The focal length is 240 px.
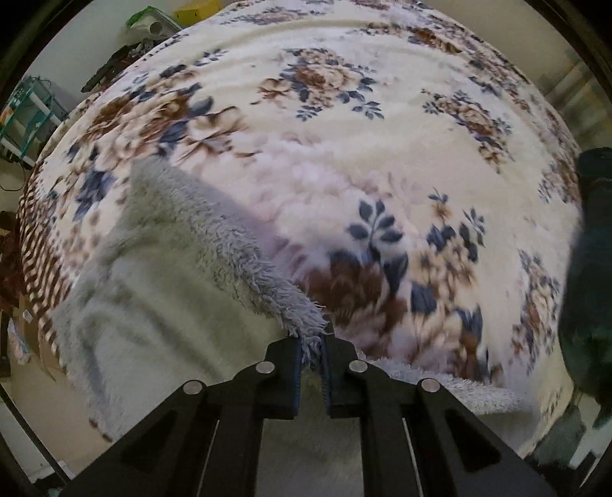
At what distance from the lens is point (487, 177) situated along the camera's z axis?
26.0 centimetres

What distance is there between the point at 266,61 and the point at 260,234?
0.942ft

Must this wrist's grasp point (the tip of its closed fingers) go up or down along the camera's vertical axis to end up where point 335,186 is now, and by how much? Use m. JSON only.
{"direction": "up", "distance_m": 0.111}

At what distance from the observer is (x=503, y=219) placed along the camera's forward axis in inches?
9.95

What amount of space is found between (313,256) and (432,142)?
0.757 feet

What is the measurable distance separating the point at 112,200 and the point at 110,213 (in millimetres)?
17

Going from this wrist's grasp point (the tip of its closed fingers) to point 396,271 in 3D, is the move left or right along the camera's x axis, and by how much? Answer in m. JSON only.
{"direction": "right", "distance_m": 0.093}

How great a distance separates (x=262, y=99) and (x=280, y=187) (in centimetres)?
14.0

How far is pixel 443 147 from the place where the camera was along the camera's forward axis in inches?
10.30

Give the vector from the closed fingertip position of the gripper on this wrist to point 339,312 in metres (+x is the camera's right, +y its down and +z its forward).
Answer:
(0.031, 0.019, 0.092)

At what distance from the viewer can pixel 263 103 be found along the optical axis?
253 millimetres

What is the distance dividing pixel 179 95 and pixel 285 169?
0.228 meters

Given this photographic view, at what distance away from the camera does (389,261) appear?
0.235 m

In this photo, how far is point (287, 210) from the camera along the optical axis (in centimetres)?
23.4

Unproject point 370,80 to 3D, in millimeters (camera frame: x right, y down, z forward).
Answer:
(95, -272, 275)

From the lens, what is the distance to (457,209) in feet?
0.819

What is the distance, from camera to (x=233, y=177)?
0.768 feet

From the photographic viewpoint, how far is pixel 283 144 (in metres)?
0.245

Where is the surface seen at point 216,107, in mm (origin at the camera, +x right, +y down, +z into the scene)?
(-122, -201, 248)

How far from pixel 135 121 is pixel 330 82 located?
30.1 centimetres

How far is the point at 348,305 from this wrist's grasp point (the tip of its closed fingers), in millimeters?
103

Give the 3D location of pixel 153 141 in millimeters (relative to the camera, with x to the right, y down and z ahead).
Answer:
(-207, -156, 234)
